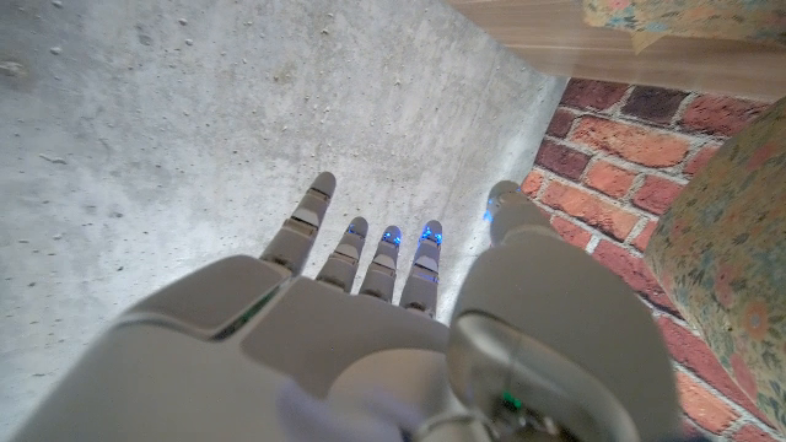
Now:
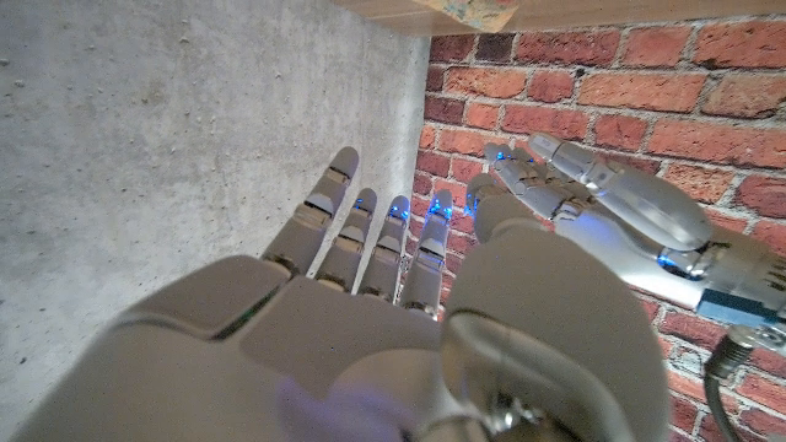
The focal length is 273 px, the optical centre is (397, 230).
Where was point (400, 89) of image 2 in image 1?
[516, 125]
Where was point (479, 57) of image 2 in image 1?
[627, 111]
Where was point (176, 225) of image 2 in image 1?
[266, 196]
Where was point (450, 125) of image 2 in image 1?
[563, 178]
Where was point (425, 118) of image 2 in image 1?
[535, 163]
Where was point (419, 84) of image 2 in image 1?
[539, 124]
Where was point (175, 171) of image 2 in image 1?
[280, 147]
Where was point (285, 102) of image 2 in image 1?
[396, 110]
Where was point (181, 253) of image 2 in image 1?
[261, 222]
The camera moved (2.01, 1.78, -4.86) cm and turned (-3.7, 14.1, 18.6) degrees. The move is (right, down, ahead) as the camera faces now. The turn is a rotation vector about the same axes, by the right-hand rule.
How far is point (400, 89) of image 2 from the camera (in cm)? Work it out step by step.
Match in image 1: (516, 125)
Lens distortion: small, but non-square pixels can throw off triangulation
Depth by eye ≈ 80.2 cm
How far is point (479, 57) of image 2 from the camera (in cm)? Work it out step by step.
Match in image 1: (627, 111)
Lens distortion: small, but non-square pixels can throw off triangulation
Depth by eye ≈ 66.6 cm
